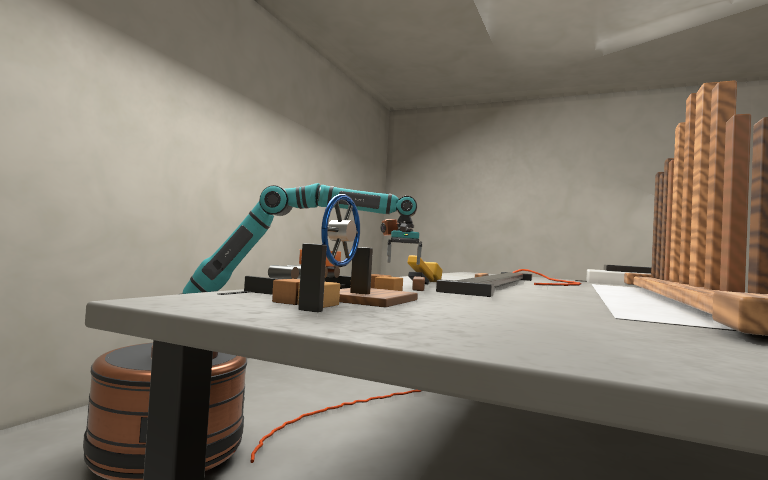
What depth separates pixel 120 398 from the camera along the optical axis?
1.60 m

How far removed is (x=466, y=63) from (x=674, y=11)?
174.1cm

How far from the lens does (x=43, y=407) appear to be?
221.3cm

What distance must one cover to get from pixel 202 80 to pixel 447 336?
2.91 m

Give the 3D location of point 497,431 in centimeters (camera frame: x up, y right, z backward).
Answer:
(-103.1, 61.1, -237.7)

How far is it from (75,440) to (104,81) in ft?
6.01

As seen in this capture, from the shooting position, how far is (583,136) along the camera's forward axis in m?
5.02

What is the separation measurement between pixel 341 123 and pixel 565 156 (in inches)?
101.93

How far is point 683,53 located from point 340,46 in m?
3.10

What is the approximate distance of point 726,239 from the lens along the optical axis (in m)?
1.49

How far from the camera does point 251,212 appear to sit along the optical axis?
1832 millimetres

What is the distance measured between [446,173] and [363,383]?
3.29m

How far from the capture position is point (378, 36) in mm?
3951

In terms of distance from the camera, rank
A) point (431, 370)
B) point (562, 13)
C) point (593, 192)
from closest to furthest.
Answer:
point (431, 370)
point (562, 13)
point (593, 192)

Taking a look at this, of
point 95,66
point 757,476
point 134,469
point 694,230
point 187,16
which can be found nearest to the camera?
point 134,469

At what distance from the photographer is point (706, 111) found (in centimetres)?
185.1

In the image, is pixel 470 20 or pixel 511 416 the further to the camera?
pixel 470 20

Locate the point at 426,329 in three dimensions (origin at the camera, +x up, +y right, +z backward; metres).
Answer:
(-0.180, 0.085, -0.886)

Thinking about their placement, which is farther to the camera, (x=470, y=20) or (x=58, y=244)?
(x=470, y=20)

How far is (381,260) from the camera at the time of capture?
19.533ft

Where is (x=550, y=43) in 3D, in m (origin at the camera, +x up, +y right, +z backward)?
(1.735, 1.470, -3.898)

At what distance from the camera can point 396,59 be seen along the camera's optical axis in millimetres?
4401

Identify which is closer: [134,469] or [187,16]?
[134,469]
